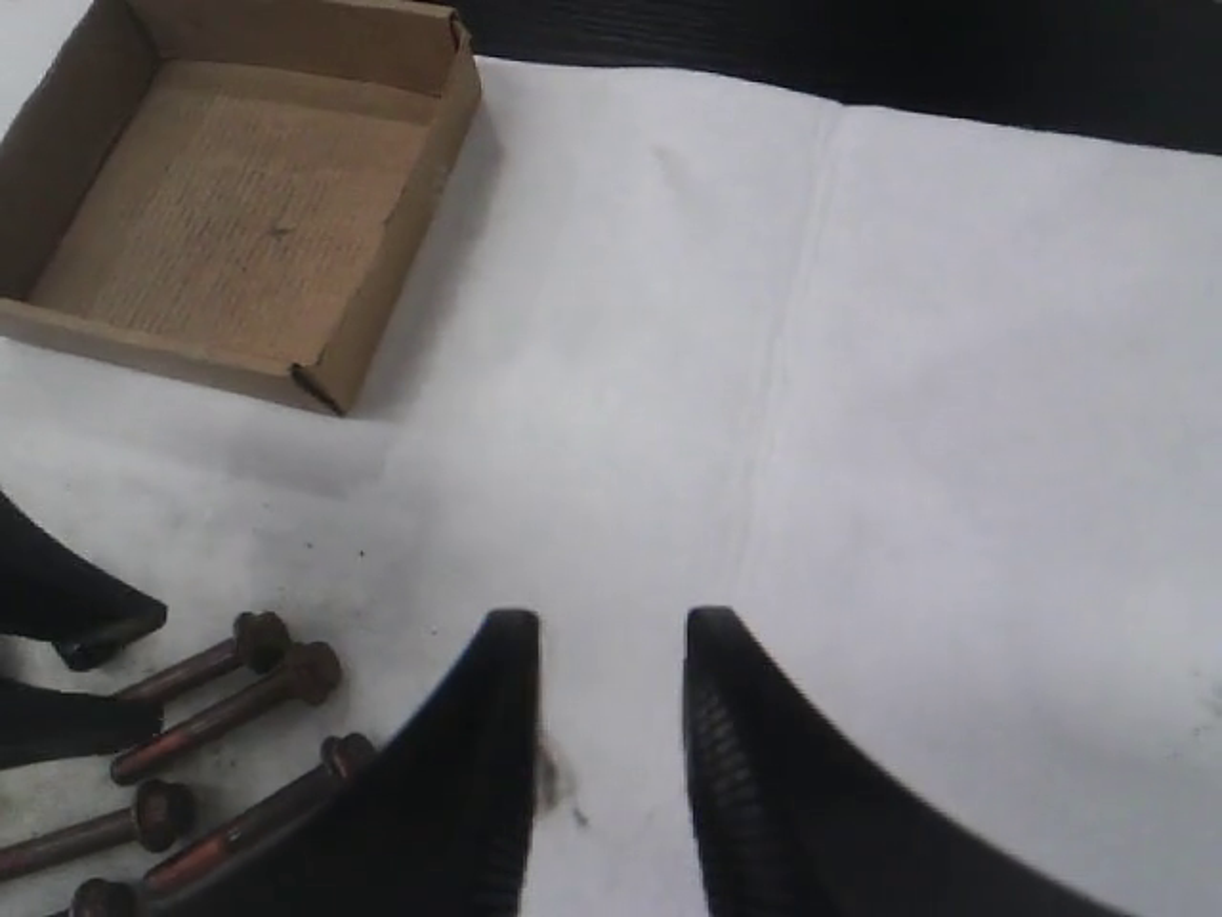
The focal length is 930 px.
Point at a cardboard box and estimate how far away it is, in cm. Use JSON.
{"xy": [392, 251], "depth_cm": 33.6}
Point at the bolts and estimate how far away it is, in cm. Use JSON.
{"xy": [212, 673], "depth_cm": 29.5}
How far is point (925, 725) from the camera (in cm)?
27.4
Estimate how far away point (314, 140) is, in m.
0.39
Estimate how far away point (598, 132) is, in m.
0.37
